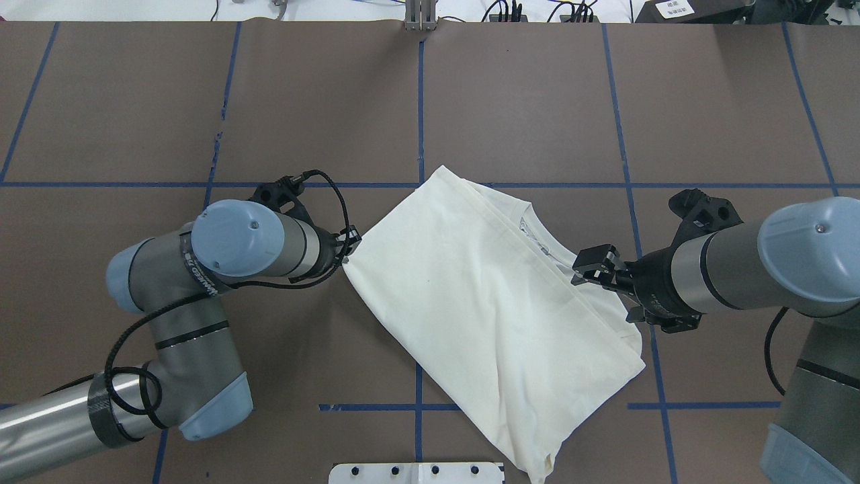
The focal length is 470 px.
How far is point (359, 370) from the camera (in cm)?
77.9
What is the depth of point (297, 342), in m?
0.79
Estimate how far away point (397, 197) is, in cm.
89.0
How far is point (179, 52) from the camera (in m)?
1.01
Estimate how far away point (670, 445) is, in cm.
74.1
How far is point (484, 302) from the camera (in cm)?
81.3
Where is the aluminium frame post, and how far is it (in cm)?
(419, 15), 99.5 cm
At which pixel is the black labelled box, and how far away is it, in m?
(656, 11), 1.118 m
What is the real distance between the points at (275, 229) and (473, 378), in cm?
42.7
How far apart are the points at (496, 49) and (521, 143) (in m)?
0.24
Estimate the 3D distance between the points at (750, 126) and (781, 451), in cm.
77.4
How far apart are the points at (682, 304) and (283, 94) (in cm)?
83.4
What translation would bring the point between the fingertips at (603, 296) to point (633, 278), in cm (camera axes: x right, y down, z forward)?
-0.9, -3.3, -11.8
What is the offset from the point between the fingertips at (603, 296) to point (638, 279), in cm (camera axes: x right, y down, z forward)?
-0.8, -3.2, -12.9
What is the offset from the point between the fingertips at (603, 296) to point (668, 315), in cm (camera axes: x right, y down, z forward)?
2.0, 0.5, -13.7
